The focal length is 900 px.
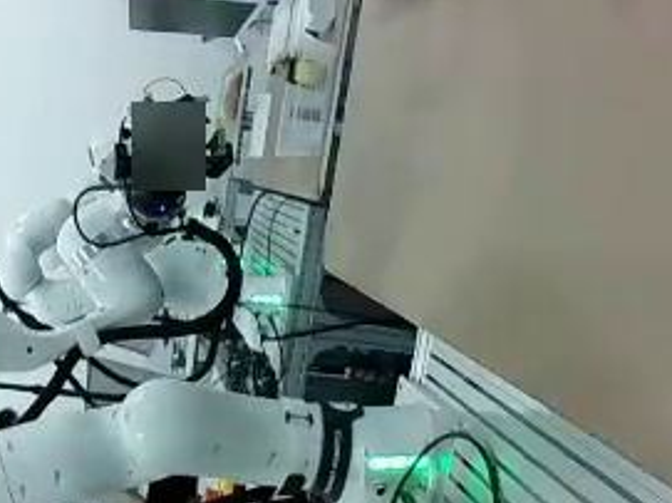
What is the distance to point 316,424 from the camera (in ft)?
3.494

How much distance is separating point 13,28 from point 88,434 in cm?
423.8

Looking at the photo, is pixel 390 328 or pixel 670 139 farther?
pixel 390 328

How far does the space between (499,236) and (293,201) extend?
1700 millimetres

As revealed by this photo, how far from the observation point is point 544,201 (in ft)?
2.048

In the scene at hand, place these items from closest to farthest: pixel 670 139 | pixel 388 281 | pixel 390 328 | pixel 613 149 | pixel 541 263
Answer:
pixel 670 139
pixel 613 149
pixel 541 263
pixel 388 281
pixel 390 328

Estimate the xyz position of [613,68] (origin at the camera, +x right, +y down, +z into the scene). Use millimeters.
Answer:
(177, -119, 547)

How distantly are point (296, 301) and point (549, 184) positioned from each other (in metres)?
1.607

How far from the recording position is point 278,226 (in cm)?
250.3

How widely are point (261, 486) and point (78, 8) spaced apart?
428.0cm

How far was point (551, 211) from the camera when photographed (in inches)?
24.05

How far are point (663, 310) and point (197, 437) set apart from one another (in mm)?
658

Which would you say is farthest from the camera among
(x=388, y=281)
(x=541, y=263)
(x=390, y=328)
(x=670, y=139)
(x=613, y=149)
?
(x=390, y=328)

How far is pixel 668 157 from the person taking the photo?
1.566ft

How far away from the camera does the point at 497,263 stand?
692mm

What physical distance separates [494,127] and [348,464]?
1.672ft

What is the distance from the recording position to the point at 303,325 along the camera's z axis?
221.4 centimetres

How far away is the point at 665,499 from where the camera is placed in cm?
64.7

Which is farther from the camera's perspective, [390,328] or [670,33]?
[390,328]

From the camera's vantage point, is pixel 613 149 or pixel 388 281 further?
pixel 388 281

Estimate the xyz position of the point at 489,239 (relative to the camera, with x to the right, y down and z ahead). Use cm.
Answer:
(12.3, -1.1, 71.3)

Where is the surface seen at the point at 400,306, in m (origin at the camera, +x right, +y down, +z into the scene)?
(0.065, 0.055, 0.905)

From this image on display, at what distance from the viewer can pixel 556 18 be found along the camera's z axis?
641 millimetres
